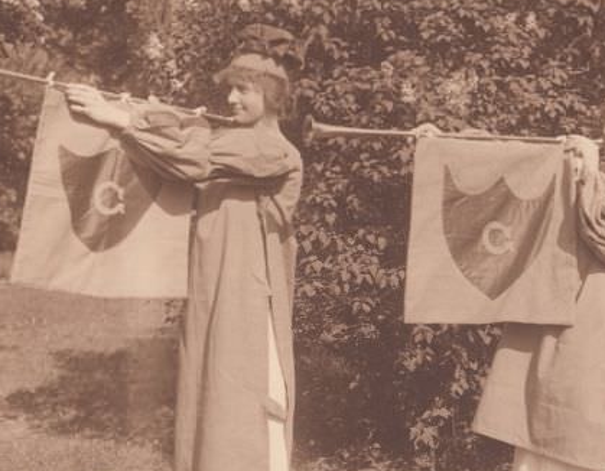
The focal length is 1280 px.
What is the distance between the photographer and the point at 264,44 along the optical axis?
5104 millimetres

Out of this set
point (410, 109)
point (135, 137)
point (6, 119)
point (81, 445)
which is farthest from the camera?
point (6, 119)

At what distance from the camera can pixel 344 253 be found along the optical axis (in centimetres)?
733

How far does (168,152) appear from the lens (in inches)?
187

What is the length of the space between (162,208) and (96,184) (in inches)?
10.9

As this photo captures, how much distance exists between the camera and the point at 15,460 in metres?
8.41

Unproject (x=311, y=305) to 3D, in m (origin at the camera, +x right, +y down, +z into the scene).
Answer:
(0.05, 0.42, 7.70)

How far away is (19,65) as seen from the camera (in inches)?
679

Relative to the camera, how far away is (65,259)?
16.7 feet

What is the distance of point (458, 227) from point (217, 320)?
1048mm

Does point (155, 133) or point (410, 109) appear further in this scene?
point (410, 109)

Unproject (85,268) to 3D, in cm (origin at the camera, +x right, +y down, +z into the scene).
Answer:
(-85, 13, 511)

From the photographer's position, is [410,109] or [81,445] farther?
[81,445]

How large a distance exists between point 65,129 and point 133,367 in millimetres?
7218

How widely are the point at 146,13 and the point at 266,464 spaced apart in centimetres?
817

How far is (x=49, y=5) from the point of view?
816 centimetres

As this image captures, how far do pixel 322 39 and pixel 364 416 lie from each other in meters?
2.60

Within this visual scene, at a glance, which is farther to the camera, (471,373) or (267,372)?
(471,373)

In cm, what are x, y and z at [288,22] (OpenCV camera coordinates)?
(-9, -127, 770)

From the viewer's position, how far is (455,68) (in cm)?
723

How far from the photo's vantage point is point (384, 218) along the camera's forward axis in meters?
7.51

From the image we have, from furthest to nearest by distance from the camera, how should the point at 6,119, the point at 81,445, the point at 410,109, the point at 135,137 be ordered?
the point at 6,119 → the point at 81,445 → the point at 410,109 → the point at 135,137

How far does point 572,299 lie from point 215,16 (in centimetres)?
392
